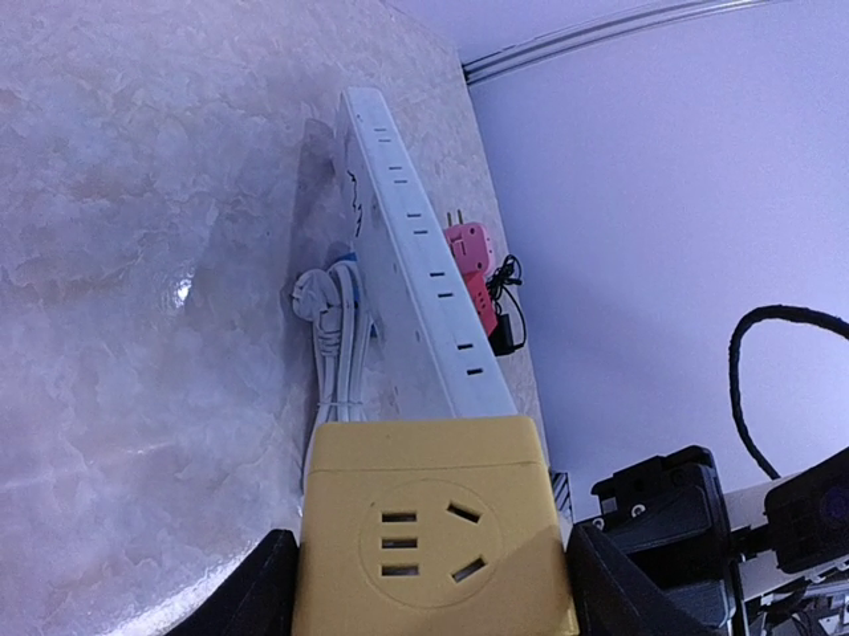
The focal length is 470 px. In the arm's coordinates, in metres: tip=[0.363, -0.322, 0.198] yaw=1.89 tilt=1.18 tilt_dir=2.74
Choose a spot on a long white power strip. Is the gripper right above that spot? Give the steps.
Long white power strip: at (443, 370)
Going straight down, the gripper lands at: (431, 550)
Gap right in the picture ~ 0.065 m
Gap up in the picture ~ 0.056 m
Picture right, in the arm's axes = (cos(yaw), sin(yaw)) = (cos(1.89), sin(1.89)) = (-0.314, 0.949)
Picture up, in the arm's axes = (-sin(yaw), cos(yaw)) = (-0.949, -0.314)
Move = gap right * picture right + gap up * picture up = 0.065 * (-0.314, 0.949) + 0.056 * (-0.949, -0.314) = (-0.074, 0.044) m
New position = tip + move = (0.363, -0.322) + (-0.074, 0.044) = (0.289, -0.278) m
Distance to move = sqrt((-0.074)**2 + 0.044**2) = 0.086 m
Lined up (within 0.02 m)? 0.086 >= 0.02, so no
